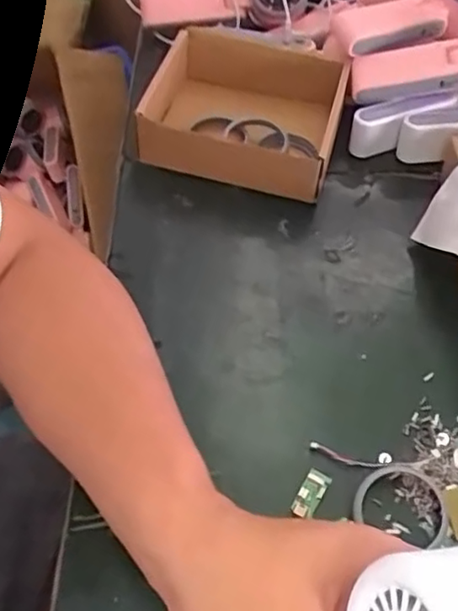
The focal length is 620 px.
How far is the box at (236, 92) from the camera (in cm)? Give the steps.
Opposite edges: (145, 90), (335, 137)
True size ≈ 17.4 cm
Size in pixels = √((335 − 145)² + (137 − 90)²) = 196 px
Depth = focal length × true size / size in pixels = 620 × 17.4 / 196 = 55.0 cm
